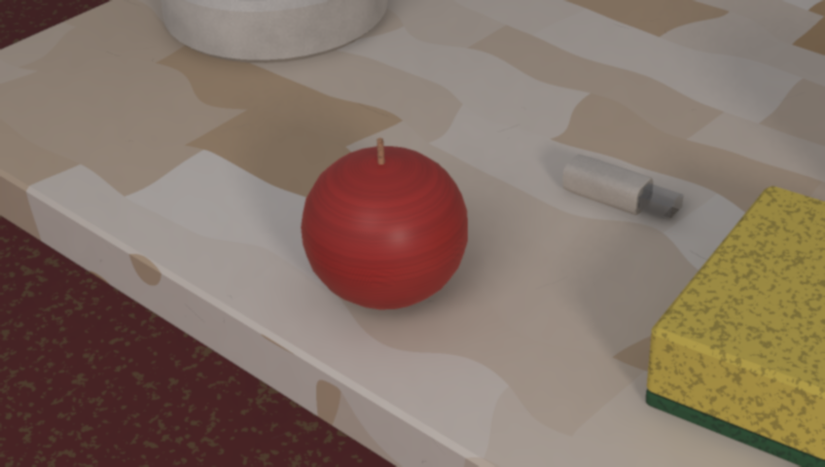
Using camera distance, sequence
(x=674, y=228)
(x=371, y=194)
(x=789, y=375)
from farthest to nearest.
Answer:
(x=674, y=228) > (x=371, y=194) > (x=789, y=375)

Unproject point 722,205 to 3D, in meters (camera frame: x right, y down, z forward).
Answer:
(0.132, -0.012, 0.591)

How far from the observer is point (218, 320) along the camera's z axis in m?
0.554

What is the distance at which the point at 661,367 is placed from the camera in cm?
47.8

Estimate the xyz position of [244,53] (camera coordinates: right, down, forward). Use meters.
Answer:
(-0.085, -0.091, 0.700)

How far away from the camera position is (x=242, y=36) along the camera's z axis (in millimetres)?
694

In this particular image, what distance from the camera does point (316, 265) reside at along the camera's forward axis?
0.521 metres

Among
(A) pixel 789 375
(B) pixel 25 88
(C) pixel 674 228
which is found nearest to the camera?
(A) pixel 789 375

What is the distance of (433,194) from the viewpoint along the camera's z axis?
51.2cm

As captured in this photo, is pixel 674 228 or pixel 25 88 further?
pixel 25 88

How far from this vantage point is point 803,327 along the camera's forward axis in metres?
0.470

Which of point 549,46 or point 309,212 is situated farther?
point 549,46

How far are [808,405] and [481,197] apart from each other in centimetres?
19.5

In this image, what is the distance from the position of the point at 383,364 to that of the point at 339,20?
0.245m

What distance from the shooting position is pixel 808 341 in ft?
1.522

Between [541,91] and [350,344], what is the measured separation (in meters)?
0.205

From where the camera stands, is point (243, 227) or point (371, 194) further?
point (243, 227)

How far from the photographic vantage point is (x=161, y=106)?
0.675m

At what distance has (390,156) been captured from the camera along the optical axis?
522 mm

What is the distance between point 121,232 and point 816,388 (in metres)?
0.297

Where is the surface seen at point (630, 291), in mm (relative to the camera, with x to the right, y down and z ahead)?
(86, 23, 546)

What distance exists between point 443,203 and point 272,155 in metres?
0.146

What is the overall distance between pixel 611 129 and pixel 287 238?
0.165 metres
